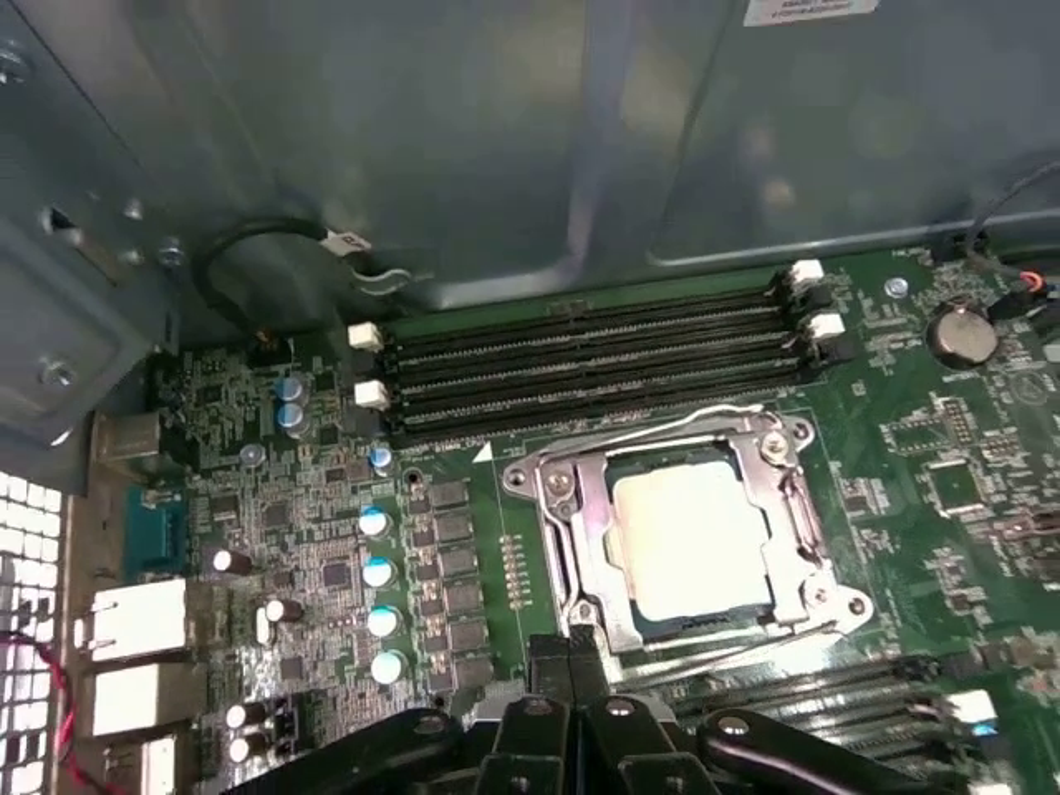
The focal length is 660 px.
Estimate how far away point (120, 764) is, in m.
0.16
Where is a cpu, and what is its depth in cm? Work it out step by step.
Pixel: (691, 537)
Edges: (673, 465), (703, 614)
Span in pixels = sqrt((703 - 673)^2 + (614 - 465)^2) = 152 px
True span ≈ 4.4 cm
Depth = focal length * true span / span in pixels = 660 * 4.4 / 152 = 19.1 cm
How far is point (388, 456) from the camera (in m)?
0.20
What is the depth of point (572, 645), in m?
0.15
